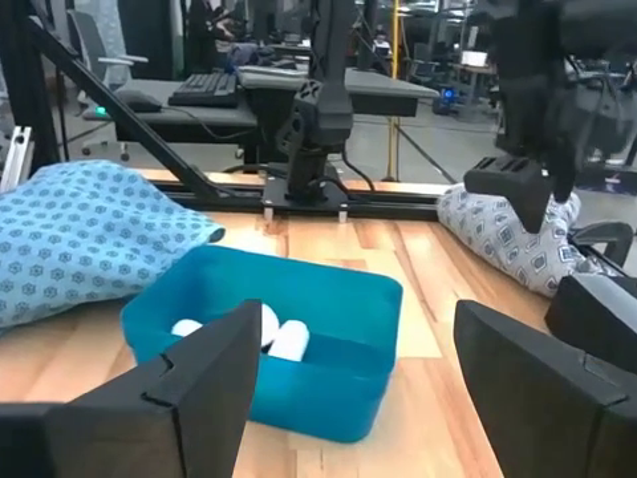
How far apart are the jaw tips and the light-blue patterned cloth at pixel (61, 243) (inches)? about 13 inches
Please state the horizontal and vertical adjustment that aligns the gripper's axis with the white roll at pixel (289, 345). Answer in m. left: 0.04 metres; down: 0.13 metres
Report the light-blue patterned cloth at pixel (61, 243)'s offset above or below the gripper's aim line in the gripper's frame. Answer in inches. down: 3 inches
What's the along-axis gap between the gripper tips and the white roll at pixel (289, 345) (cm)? about 18 centimetres
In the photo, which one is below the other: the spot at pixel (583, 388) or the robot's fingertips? the spot at pixel (583, 388)
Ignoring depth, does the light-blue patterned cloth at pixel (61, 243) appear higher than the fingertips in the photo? yes
